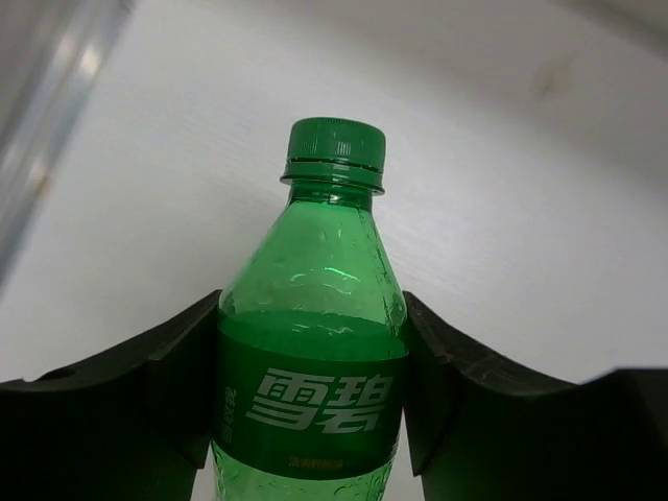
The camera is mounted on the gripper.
Guess how far the green bottle located at column 313, row 314 is from the lens. Reply in plain English.
Answer:
Depth: 0.104 meters.
Give me the range from the camera to pixel column 485, row 290. Reply in plain English.
Answer:
Its depth is about 0.278 meters.
Is it the case that pixel column 89, row 18 is closer to the camera than pixel column 371, row 349? Yes or no?
Answer:
No.
Say the depth of pixel column 399, row 410. Reply in plain English.
Answer:
It's about 0.116 meters away.
What's the length of the vector from pixel column 371, row 349 to the green bottle located at column 313, row 314? Reply in plain English.
Answer:
Best guess: 0.017 meters.
What distance separates pixel column 23, row 349 from pixel column 485, row 290? Reply in plain English.
Answer:
That's roughly 0.308 meters.
In three-dimensional space, how far apart are pixel column 89, row 18 and pixel column 139, row 192? Reply in plain English.
Answer:
roughly 0.119 meters
